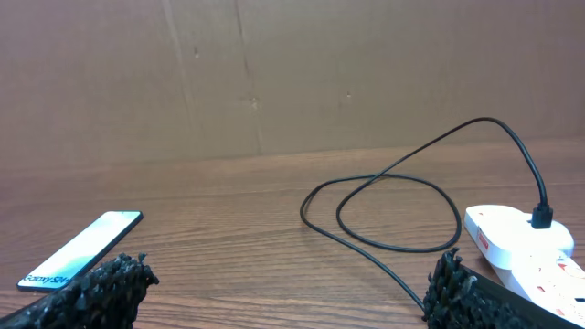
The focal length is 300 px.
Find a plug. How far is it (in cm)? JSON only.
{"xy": [543, 210], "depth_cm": 26.5}
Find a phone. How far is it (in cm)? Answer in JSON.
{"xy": [88, 247], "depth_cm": 41.7}
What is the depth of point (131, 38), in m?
0.592
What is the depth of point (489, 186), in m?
0.440
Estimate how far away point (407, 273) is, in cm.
31.6
